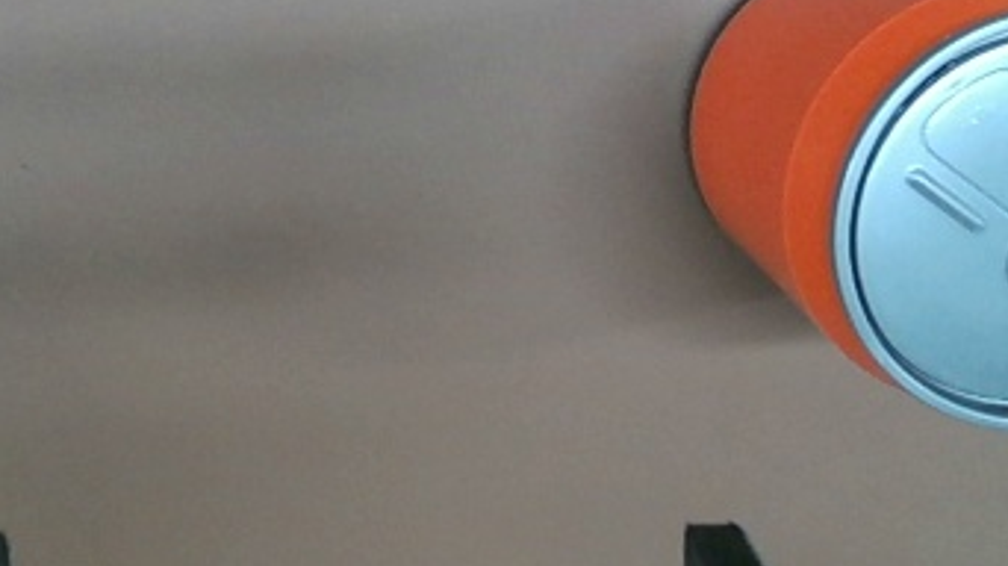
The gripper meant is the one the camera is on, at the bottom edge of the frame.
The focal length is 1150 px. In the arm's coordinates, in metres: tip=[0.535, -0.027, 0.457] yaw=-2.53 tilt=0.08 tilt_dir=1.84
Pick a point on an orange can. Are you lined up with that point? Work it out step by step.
Orange can: pixel (1003, 181)
Where the gripper would land: (420, 76)
Offset right in the picture ≈ 0.221 m
Offset up in the picture ≈ -0.013 m
Picture right, in the arm's axes = (cos(yaw), sin(yaw)) = (cos(-2.53), sin(-2.53)) = (-0.819, -0.574)
Picture up, in the arm's axes = (-sin(yaw), cos(yaw)) = (0.574, -0.819)
Move = offset right × picture right + offset up × picture up = 0.221 × (-0.819, -0.574) + (-0.013) × (0.574, -0.819) = (-0.188, -0.116) m
Target = tip + move = (0.535, -0.027) + (-0.188, -0.116) = (0.347, -0.143) m
Length of the move = √((-0.188)² + (-0.116)²) = 0.221 m
Lined up (within 0.02 m)? 0.221 ≥ 0.02, so no
